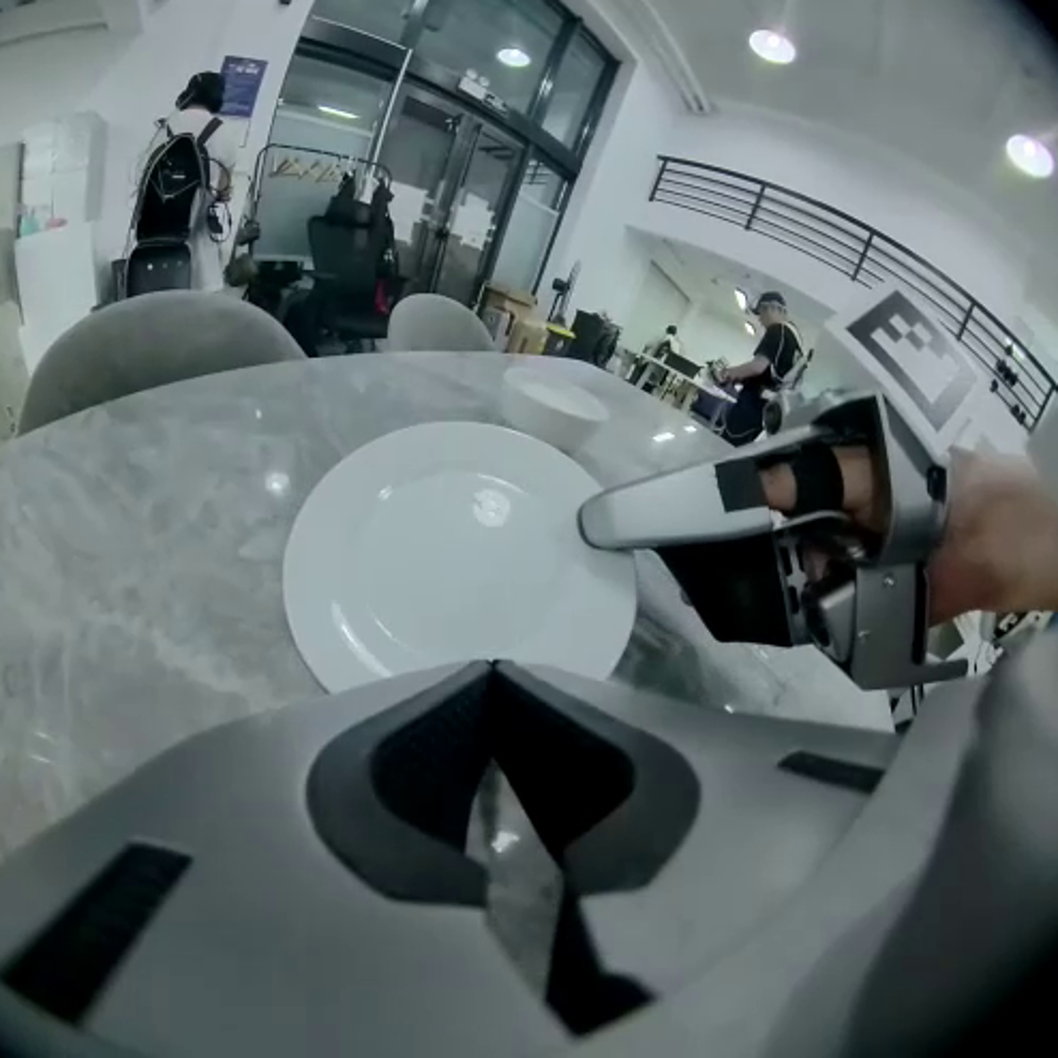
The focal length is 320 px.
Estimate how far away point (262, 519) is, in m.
0.142
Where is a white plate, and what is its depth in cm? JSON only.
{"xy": [437, 545], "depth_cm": 14.6}
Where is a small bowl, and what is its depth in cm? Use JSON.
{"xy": [547, 407], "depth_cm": 24.0}
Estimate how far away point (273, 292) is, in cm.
205.0
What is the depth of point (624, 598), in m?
0.139
